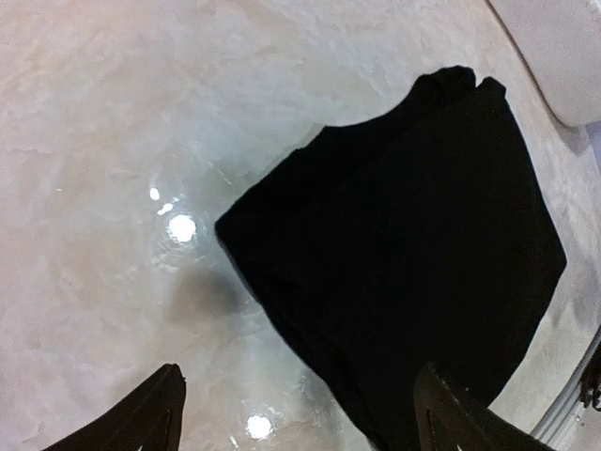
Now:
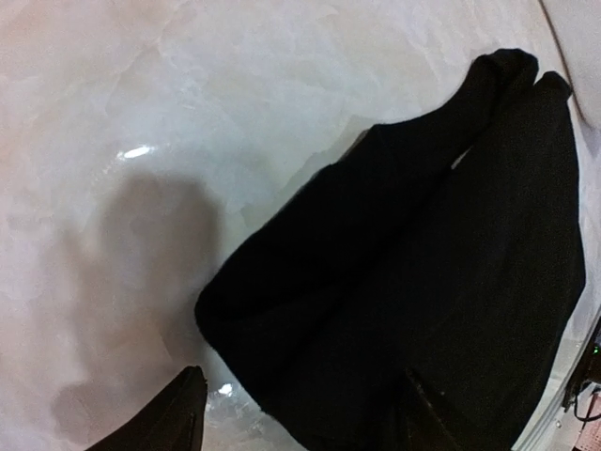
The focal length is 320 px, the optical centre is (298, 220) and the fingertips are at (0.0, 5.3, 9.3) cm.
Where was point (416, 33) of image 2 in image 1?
[363, 68]
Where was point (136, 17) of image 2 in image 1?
[184, 73]
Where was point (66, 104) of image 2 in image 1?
[147, 118]
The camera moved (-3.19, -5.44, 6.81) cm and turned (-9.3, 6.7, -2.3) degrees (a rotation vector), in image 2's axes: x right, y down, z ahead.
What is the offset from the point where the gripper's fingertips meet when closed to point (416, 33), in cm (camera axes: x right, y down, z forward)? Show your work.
Match in image 1: (363, 68)
Lens distortion: too large to triangulate
Estimated depth ≈ 14.3 cm
Right of the camera ≈ 6.3 cm
Down from the camera ≈ -10.0 cm
From the fingertips = (right, down, depth) − fingertips = (6.3, -10.0, 14.3) − (0.0, 5.3, 9.3) = (6.3, -15.3, 5.0) cm
Between the fingers? no
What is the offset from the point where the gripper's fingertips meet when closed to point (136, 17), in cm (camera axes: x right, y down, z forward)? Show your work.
Match in image 1: (184, 73)
Lens distortion: too large to triangulate
Estimated depth ≈ 8.7 cm
Right of the camera ≈ -5.7 cm
Down from the camera ≈ -7.1 cm
From the fingertips = (right, down, depth) − fingertips = (-5.7, -7.1, 8.7) − (0.0, 5.3, 9.3) = (-5.7, -12.4, -0.6) cm
Between the fingers? no
